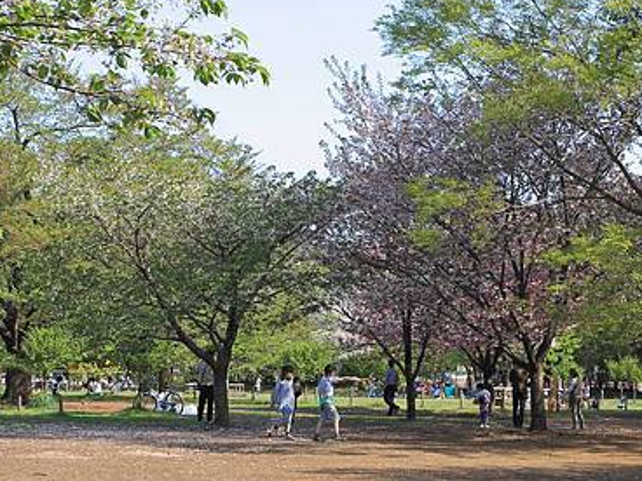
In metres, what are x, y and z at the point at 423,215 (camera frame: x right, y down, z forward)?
(2.26, -0.56, 23.41)

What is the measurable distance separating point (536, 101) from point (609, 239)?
3.17 meters

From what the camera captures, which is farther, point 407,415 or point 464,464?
point 407,415

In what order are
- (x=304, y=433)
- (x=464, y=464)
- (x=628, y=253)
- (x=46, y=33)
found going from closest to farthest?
(x=46, y=33)
(x=464, y=464)
(x=628, y=253)
(x=304, y=433)

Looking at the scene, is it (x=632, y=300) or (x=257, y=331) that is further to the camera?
(x=257, y=331)

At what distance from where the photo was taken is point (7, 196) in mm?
34963

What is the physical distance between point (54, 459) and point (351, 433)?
1026 centimetres

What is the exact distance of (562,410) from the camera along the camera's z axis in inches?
1778

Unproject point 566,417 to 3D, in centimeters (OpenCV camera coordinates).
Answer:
(894, 646, 3864)

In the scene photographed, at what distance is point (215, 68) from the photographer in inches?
280

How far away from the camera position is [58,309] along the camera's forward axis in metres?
31.8

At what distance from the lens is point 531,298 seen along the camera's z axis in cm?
2641

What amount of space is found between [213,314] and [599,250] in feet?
36.3

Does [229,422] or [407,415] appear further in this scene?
[407,415]

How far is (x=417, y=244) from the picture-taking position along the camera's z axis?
2390cm

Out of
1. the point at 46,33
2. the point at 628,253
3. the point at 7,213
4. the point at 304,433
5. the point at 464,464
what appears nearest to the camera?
the point at 46,33

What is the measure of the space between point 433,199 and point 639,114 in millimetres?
4675

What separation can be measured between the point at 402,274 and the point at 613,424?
34.6 ft

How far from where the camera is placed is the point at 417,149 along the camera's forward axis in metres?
28.1

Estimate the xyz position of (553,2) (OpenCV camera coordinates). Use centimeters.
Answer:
(496, -507, 2236)

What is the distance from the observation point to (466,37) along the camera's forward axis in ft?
76.0

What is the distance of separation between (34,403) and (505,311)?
2094cm

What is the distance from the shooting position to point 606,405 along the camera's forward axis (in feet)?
184
